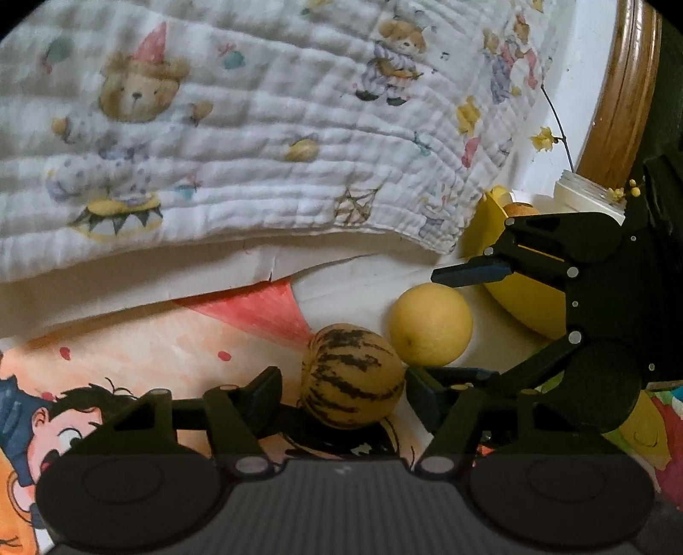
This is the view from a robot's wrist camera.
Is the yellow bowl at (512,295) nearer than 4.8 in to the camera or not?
no
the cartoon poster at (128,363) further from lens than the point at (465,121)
no
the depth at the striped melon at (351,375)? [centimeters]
approx. 13.0 cm
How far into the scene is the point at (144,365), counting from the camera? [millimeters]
approx. 141 mm
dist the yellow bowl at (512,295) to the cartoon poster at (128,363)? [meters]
approx. 0.306 m
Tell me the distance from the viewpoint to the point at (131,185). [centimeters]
approx. 8.8 cm
